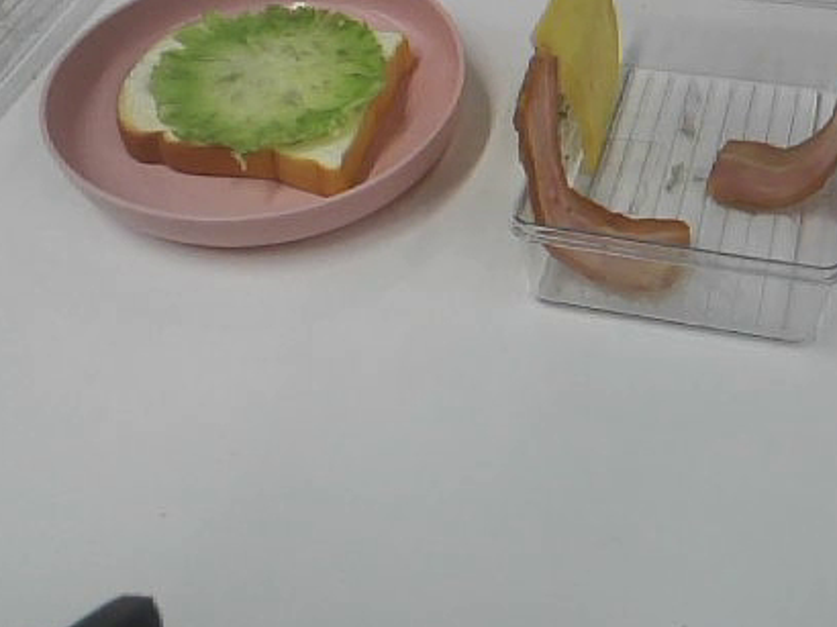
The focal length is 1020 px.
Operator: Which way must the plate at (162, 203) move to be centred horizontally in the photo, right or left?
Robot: right
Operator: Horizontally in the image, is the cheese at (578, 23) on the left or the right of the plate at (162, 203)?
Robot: right
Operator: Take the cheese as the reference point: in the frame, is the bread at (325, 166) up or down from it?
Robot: down
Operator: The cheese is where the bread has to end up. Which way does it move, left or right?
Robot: right
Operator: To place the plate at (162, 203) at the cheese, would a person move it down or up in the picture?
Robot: up
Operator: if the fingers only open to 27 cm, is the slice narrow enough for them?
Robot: yes
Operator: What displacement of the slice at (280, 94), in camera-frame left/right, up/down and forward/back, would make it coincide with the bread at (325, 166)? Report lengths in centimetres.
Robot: 2.4 cm right; 3.7 cm down; 1.7 cm back
